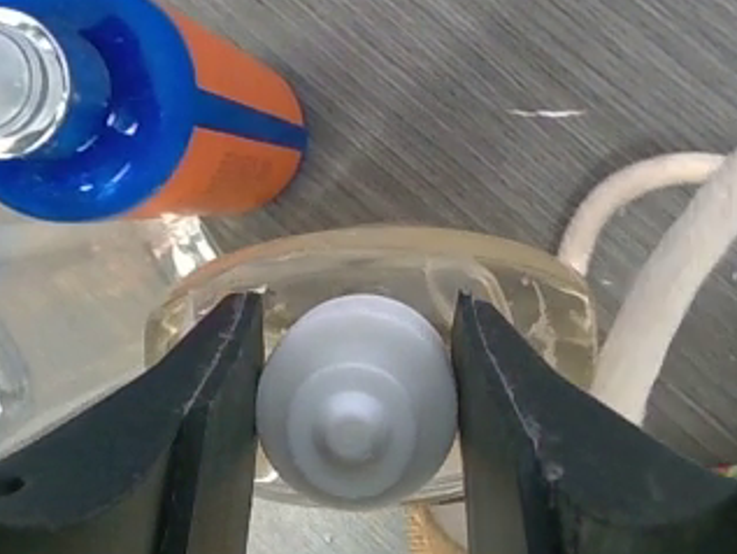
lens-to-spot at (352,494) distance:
13.2 centimeters
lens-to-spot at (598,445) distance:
8.6 centimeters
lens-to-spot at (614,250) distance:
31.0 centimeters
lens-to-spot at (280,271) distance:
16.7 centimeters
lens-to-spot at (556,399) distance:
10.0 centimeters
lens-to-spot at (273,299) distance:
16.4 centimeters
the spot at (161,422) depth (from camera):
9.3 centimeters
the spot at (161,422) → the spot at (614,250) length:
24.3 centimeters
